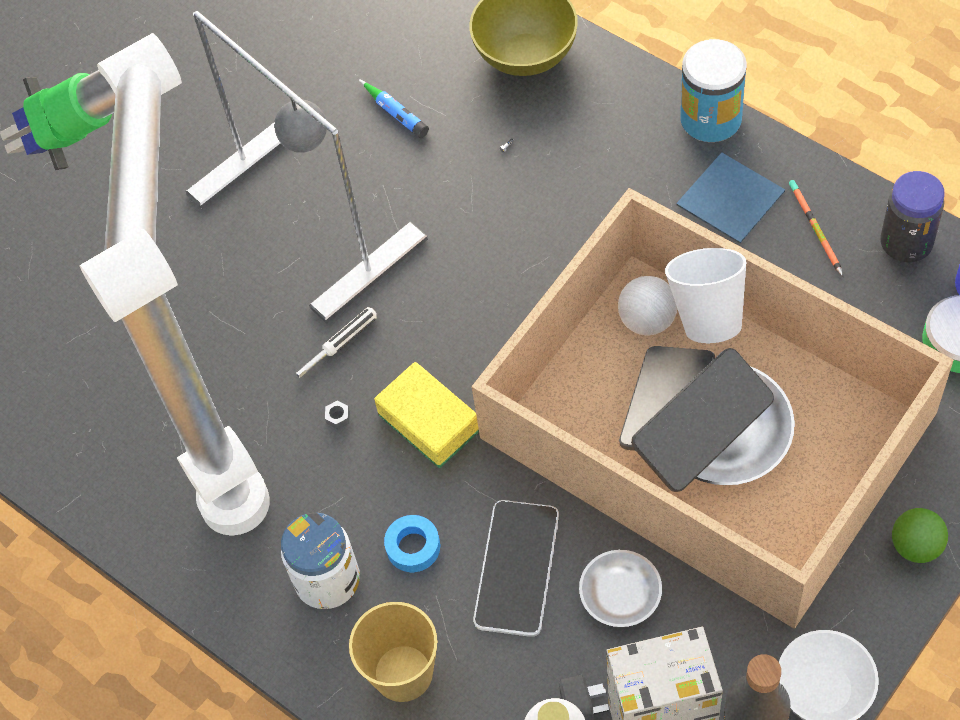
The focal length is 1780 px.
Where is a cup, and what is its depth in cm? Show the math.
Location: (709, 292)
Endpoints: (705, 248), (705, 342)
Size in the image = 342 − 248 = 94 px
Actual size ≈ 10.7 cm
Depth = focal length × actual size ÷ size in the image = 1780 × 10.7 ÷ 94 = 202.6 cm
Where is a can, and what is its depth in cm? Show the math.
Location: (712, 90)
Endpoints: (711, 141), (715, 39)
Size in the image = √((715 − 711)² + (141 − 39)²) = 102 px
Actual size ≈ 12.3 cm
Depth = focal length × actual size ÷ size in the image = 1780 × 12.3 ÷ 102 = 214.6 cm
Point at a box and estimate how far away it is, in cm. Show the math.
Location: (664, 679)
Endpoints: (607, 677), (716, 672)
Size in the image = √((716 − 607)² + (677 − 672)²) = 109 px
Actual size ≈ 10.1 cm
Depth = focal length × actual size ÷ size in the image = 1780 × 10.1 ÷ 109 = 164.9 cm
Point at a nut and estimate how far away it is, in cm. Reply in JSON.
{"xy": [334, 409], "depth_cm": 199.6}
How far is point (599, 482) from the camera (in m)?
1.854
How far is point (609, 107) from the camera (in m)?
2.180
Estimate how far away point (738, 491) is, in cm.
191.3
